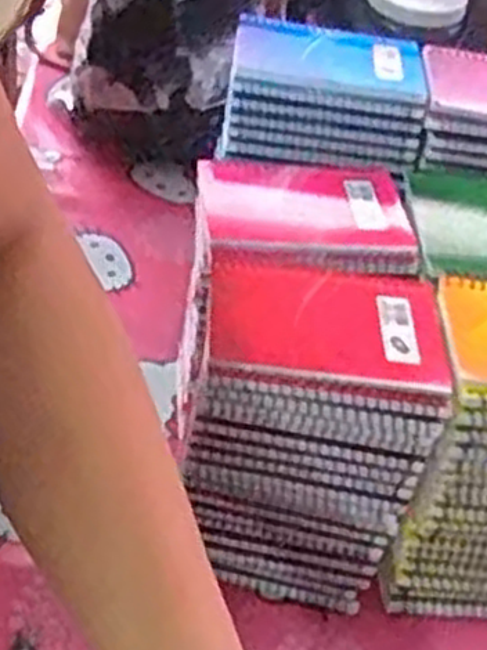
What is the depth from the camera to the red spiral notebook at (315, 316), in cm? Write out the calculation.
Opposite edges: (210, 309), (444, 340)
Physical size parallel to the image plane ≈ 13.7 cm
Apparent size = √((444 - 210)² + (340 - 309)²) = 236 px
Focal length ≈ 1000 px
Depth = focal length · physical size / apparent size = 1000 · 13.7 / 236 = 58.1 cm
